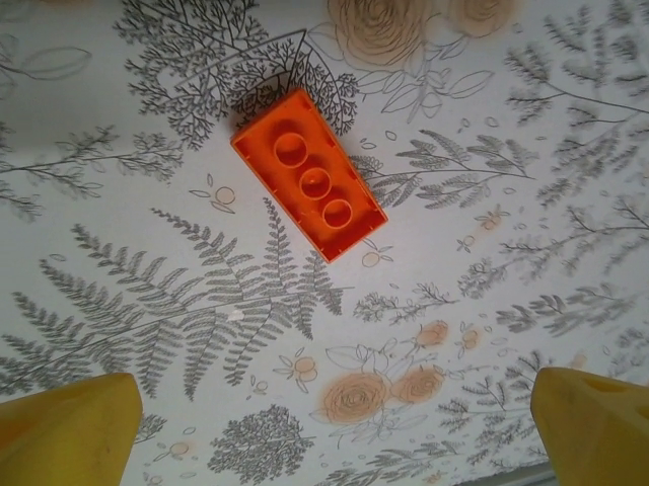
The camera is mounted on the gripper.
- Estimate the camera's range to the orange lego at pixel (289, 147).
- 14.5 cm
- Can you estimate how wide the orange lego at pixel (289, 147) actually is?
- 3.2 cm
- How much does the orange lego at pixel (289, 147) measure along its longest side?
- 6.3 cm
